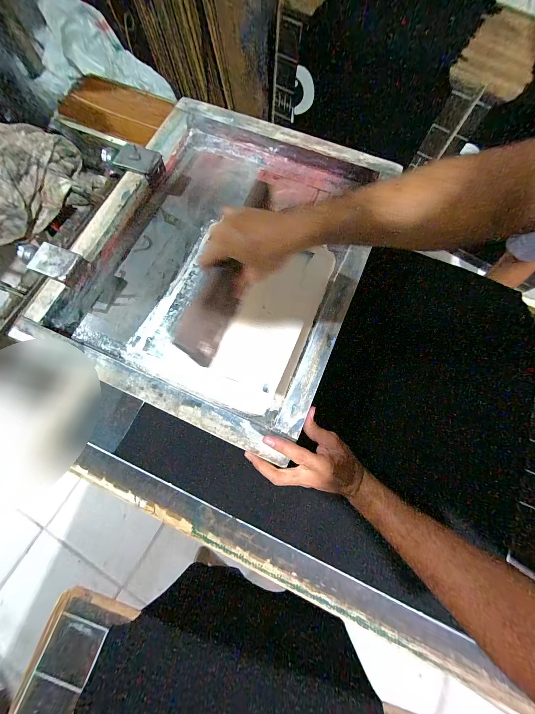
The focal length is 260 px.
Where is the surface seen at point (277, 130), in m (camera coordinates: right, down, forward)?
(0.020, -0.435, 0.494)

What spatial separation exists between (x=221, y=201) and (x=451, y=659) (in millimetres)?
800

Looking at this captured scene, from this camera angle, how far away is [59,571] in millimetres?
1012

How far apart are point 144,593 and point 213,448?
97.7 cm

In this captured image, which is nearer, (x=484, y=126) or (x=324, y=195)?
(x=324, y=195)

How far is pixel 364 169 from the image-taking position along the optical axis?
484 millimetres

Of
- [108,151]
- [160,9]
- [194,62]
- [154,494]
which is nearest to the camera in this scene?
[154,494]

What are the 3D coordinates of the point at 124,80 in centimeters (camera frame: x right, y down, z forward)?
(-54.8, -106.1, 98.7)

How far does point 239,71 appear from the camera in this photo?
1.124 m

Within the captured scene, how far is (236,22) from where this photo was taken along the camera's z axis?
3.142ft

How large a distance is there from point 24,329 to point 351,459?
1.721ft

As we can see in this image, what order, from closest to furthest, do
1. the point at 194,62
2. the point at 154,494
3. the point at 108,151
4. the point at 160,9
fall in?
the point at 154,494 < the point at 108,151 < the point at 160,9 < the point at 194,62

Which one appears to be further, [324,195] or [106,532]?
[106,532]

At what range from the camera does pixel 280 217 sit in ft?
0.959

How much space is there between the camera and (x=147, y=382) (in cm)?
36.9

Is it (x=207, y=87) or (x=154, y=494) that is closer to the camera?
(x=154, y=494)

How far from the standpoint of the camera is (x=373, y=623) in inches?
13.93

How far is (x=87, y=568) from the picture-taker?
40.14 inches

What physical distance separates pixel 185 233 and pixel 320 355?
0.343m

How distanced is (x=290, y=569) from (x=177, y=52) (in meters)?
1.707

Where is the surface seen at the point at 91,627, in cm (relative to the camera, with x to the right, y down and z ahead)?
(-34.9, 53.5, 50.9)

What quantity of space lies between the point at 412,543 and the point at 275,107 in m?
1.648

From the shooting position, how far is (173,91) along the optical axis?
3.662ft
